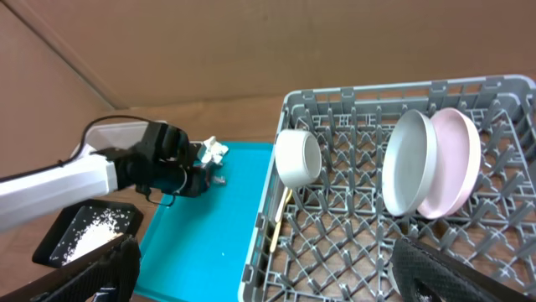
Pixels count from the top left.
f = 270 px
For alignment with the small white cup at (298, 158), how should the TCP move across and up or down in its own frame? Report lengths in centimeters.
Right by 5.5 centimeters, down by 14.0 centimeters
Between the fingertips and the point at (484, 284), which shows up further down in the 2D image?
The point at (484, 284)
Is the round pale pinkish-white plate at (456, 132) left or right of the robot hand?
Right
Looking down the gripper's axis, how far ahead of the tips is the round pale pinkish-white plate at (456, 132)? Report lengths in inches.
12.6 inches
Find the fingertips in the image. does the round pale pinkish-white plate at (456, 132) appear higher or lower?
Higher
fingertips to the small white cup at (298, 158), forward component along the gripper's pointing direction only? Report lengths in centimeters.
35.7 centimeters
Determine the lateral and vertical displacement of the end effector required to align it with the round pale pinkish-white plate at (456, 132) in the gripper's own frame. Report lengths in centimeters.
Right by 29.3 centimeters, down by 7.8 centimeters
